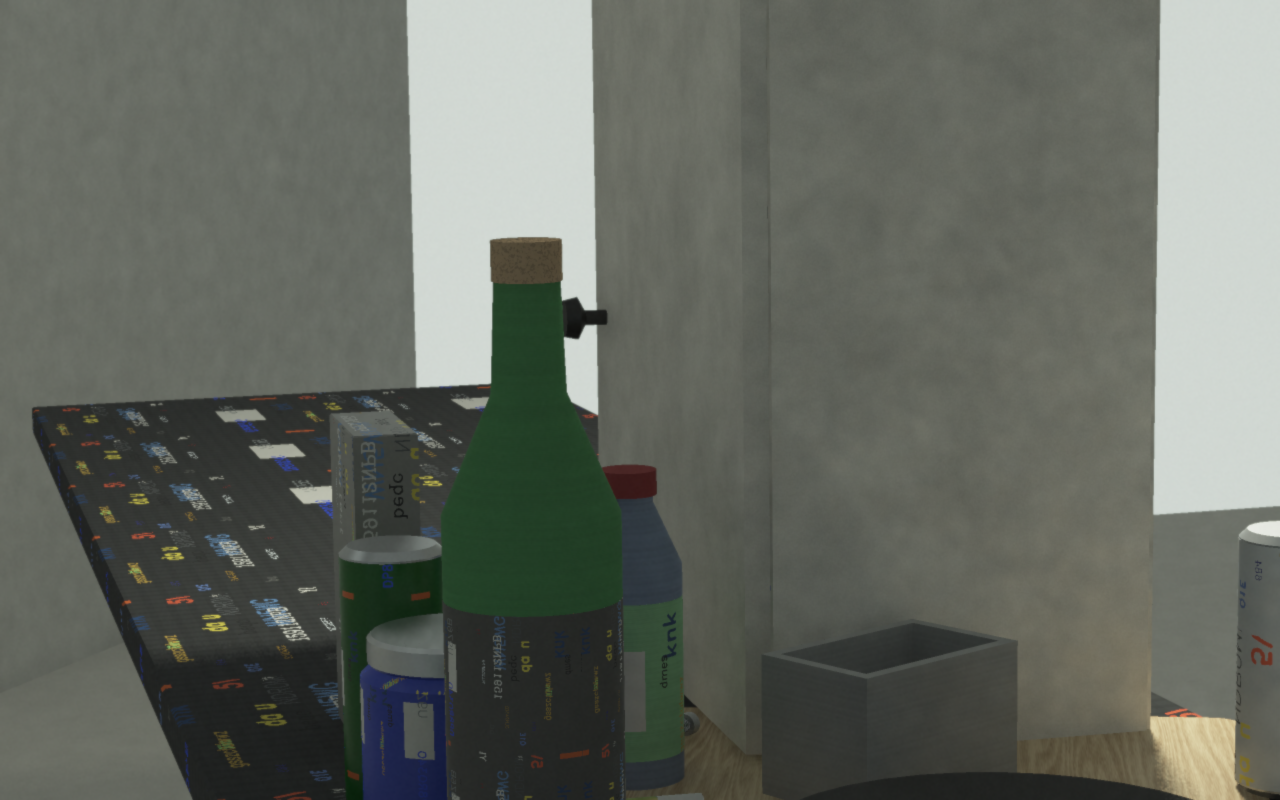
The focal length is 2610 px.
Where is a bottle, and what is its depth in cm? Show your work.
Location: (532, 568)
Opposite edges: (441, 520), (621, 517)
Span in the image = √((621 - 441)² + (520 - 517)²) = 180 px
True span ≈ 7.5 cm
Depth = focal length × true span / span in the image = 2610 × 7.5 / 180 = 108.8 cm
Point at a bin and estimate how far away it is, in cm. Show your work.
Location: (887, 708)
Opposite edges: (762, 720), (1016, 689)
Span in the image = √((1016 - 762)² + (720 - 689)²) = 256 px
True span ≈ 13.4 cm
Depth = focal length × true span / span in the image = 2610 × 13.4 / 256 = 136.6 cm
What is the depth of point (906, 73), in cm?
136.1
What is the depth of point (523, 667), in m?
1.066
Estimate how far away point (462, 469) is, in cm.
108.5
